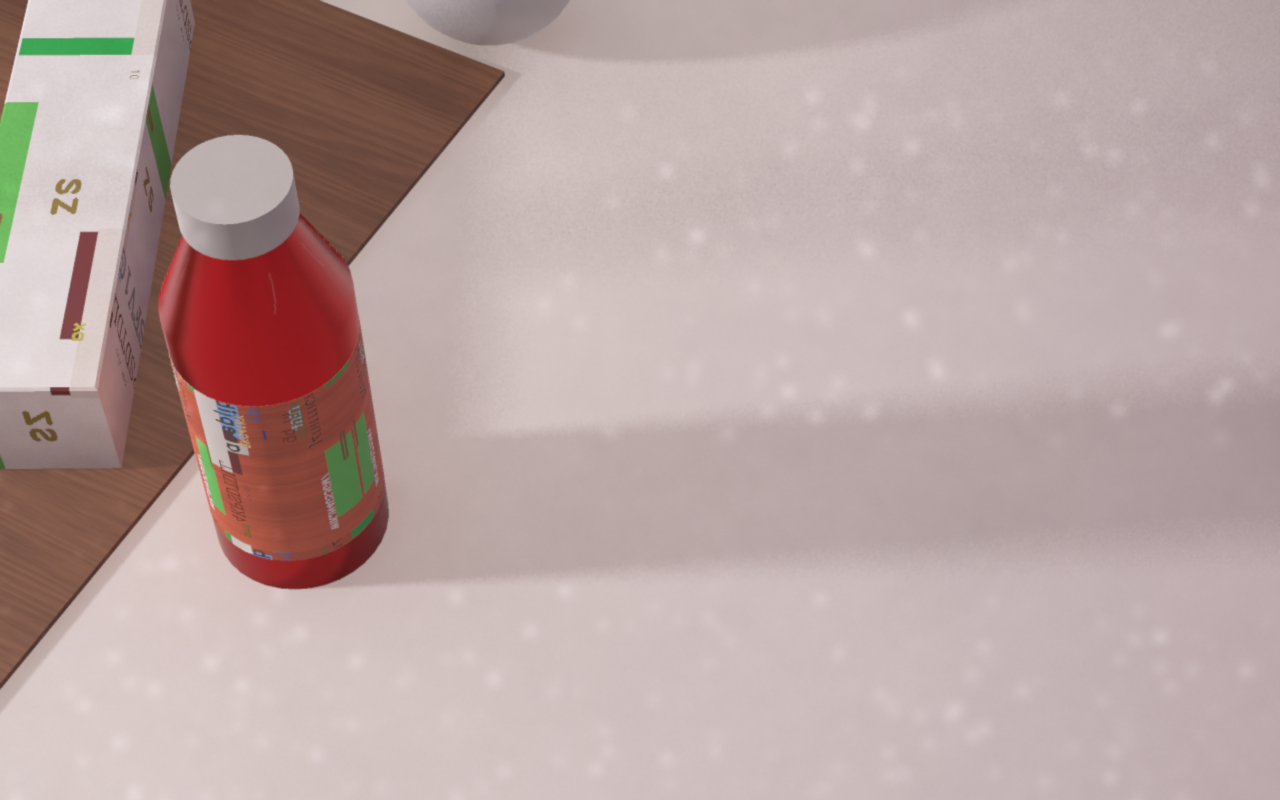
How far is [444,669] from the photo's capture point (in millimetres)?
649

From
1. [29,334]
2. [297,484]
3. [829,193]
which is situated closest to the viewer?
[297,484]

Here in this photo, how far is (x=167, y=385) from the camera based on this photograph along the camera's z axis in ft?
2.326

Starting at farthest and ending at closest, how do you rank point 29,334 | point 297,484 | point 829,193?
point 829,193 → point 29,334 → point 297,484

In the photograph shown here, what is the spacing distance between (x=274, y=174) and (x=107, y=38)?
0.207 metres

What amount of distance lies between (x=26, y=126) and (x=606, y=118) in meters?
0.190

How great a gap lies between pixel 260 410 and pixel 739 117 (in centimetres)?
24.6

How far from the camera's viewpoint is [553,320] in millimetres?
727

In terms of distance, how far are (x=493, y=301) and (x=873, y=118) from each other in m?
0.149

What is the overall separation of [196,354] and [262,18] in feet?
0.832

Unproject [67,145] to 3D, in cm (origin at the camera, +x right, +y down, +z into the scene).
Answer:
(-17.8, -7.9, 71.8)

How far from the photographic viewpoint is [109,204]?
702 mm

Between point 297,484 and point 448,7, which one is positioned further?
point 448,7

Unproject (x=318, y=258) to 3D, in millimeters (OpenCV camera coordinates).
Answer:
(-82, -36, 588)

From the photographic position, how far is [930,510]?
26.83 inches

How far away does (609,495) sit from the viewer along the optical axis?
68.5 centimetres

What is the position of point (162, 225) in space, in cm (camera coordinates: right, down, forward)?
(-15.5, -5.7, 75.0)

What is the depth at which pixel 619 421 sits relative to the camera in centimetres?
70.2

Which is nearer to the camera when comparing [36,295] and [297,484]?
[297,484]

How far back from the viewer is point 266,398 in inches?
23.45

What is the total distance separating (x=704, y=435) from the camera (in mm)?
699

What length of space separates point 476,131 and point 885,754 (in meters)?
0.267
